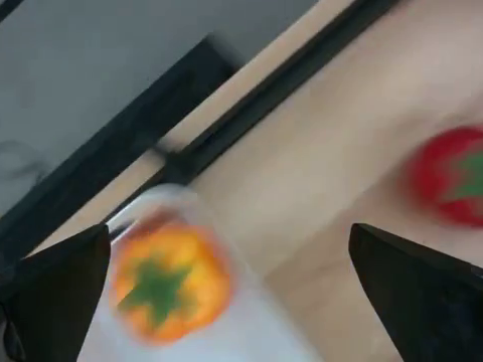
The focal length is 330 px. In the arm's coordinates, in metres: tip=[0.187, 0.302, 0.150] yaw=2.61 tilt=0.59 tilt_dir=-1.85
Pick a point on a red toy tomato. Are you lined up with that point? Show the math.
Red toy tomato: pixel (464, 165)
Where the gripper would land: (246, 249)
Gap right in the image ≈ 0.129 m
Gap up in the image ≈ 0.046 m
Image right, in the arm's axes = (cos(yaw), sin(yaw)) = (cos(2.61), sin(2.61)) = (-0.862, 0.507)
Image up, in the arm's axes = (-sin(yaw), cos(yaw)) = (-0.507, -0.862)
Move = gap right · image right + gap up · image up = 0.129 · (-0.862, 0.507) + 0.046 · (-0.507, -0.862) = (-0.135, 0.026) m
Target = tip + move = (0.187, 0.302) + (-0.135, 0.026) = (0.052, 0.328) m
Distance to move = √((-0.135)² + 0.026²) = 0.137 m
Lined up (within 0.02 m)? 0.137 ≥ 0.02, so no
